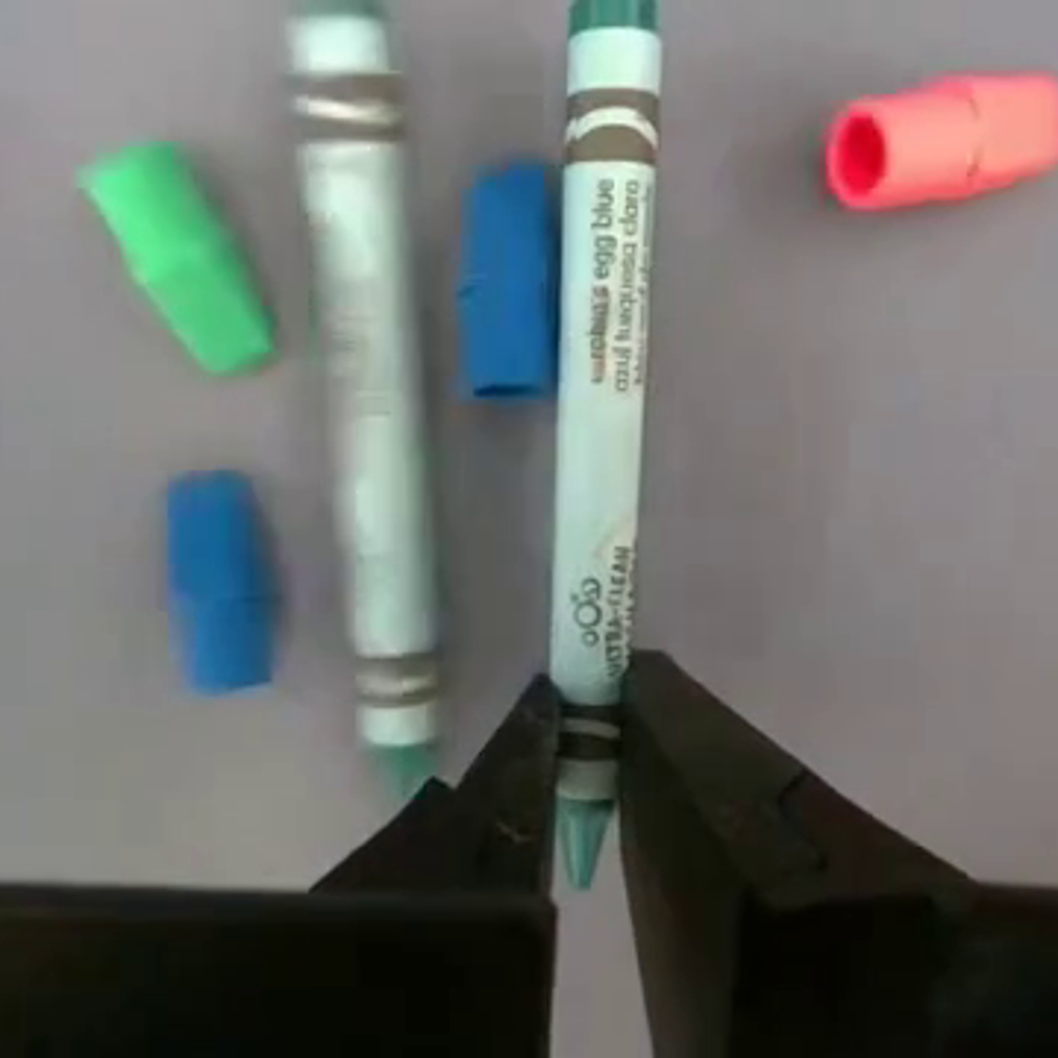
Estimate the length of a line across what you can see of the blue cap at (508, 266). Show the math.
True size ≈ 2.4 cm
Edges: (508, 163), (508, 398)
Size in the image = 398 - 163 = 235 px
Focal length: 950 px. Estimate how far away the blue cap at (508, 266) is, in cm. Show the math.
Depth = focal length × true size / size in the image = 950 × 2.4 / 235 = 9.7 cm
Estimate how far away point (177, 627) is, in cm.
11.4
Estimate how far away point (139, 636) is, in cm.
11.4
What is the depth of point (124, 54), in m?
0.098
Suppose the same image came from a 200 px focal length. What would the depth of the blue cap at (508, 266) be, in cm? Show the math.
Depth = focal length × true size / size in the image = 200 × 2.4 / 235 = 2.0 cm
